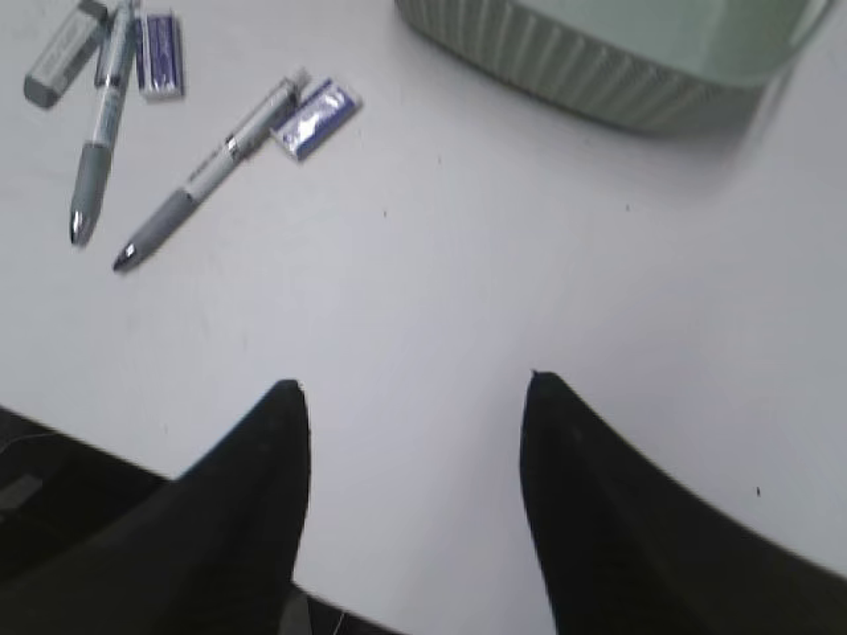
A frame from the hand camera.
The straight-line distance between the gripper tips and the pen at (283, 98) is 26.3 cm.
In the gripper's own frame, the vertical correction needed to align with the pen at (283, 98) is 2.5 cm up.
